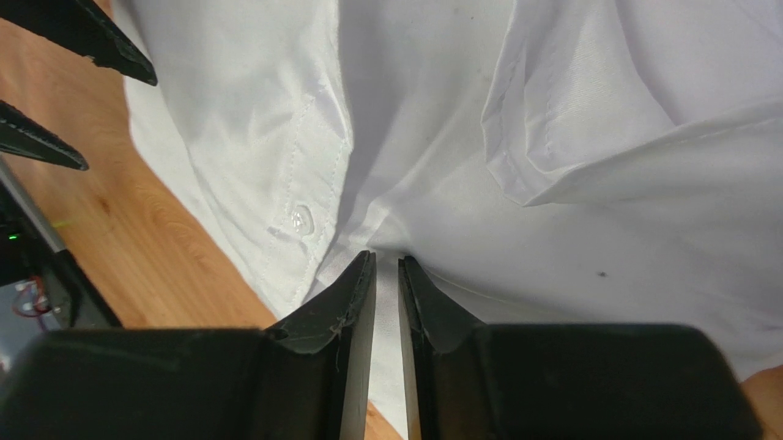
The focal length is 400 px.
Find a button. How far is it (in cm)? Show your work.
Position in the image: (300, 216)
Edges: (298, 205), (306, 235)
Span in the image = √((306 − 298)² + (235 − 205)²) = 31 px
Physical span ≈ 1.3 cm
Depth = focal length × physical span ÷ span in the image = 400 × 1.3 ÷ 31 = 16.8 cm
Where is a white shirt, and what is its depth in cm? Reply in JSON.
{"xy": [531, 142], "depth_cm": 10.9}
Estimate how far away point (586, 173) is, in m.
0.10
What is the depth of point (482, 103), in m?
0.11
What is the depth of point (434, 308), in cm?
9.3
